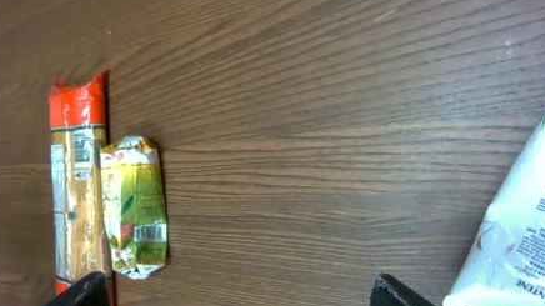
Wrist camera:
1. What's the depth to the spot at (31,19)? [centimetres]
54.8 centimetres.
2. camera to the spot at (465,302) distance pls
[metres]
0.272 metres.
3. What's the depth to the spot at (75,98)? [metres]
0.456 metres.
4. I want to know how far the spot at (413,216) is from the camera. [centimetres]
31.9 centimetres.
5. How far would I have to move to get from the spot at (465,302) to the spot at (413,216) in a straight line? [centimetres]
6.9 centimetres.
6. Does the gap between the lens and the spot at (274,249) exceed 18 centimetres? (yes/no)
Yes.
